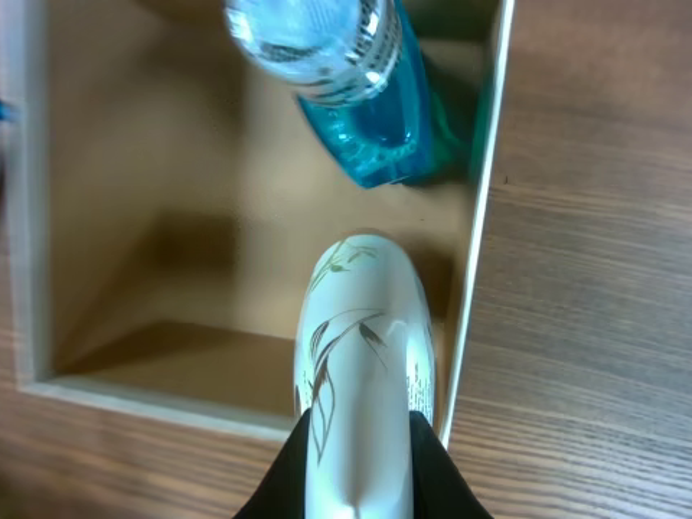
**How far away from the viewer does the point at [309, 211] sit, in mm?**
Estimated at 278 mm.

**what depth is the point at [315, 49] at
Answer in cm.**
Looks like 8.9 cm.

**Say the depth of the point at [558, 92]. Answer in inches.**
Estimated at 9.5 in.

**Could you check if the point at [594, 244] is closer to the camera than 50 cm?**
Yes

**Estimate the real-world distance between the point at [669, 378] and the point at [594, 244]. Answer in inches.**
It's about 3.5 in.

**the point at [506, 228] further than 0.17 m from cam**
Yes

